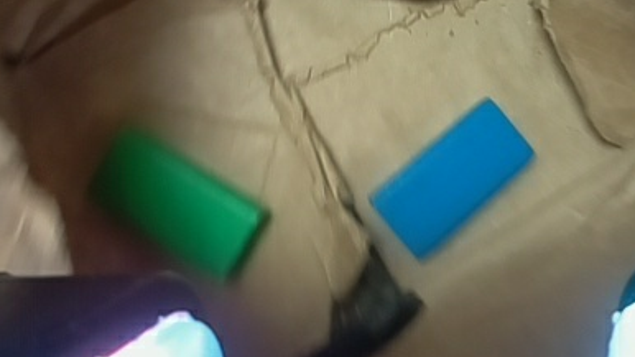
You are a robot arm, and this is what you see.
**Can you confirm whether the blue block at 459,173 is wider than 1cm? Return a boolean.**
true

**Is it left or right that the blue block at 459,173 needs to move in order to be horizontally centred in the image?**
left

